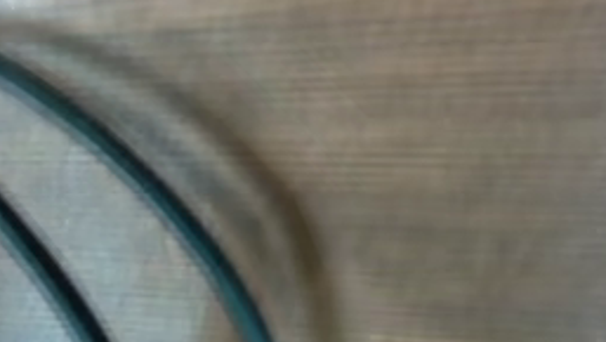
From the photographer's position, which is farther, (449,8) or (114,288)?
(114,288)

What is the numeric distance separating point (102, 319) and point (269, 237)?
0.045 metres

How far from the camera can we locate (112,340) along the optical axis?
0.556 ft

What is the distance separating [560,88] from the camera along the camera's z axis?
13.6 centimetres

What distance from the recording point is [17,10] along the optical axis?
0.470ft

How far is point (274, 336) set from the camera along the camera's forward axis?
16.3cm

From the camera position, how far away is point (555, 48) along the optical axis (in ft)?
0.438

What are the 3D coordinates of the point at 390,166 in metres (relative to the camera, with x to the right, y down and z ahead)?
(0.016, -0.001, 0.145)

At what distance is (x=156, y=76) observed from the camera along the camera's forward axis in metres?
0.145

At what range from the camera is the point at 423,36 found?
0.136 m

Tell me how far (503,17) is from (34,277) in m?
0.111

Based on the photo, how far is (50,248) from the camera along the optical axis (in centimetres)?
16.3

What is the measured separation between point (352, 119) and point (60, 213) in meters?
0.066

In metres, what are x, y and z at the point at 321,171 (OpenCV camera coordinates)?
(0.003, 0.000, 0.147)

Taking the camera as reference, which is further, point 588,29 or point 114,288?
point 114,288

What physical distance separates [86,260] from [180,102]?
0.044 m

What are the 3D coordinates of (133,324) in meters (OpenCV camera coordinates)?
(-0.038, 0.034, 0.167)

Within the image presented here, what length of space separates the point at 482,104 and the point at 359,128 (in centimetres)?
2.2

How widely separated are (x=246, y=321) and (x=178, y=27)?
63mm

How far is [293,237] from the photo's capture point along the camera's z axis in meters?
0.153

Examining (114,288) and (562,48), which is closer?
(562,48)
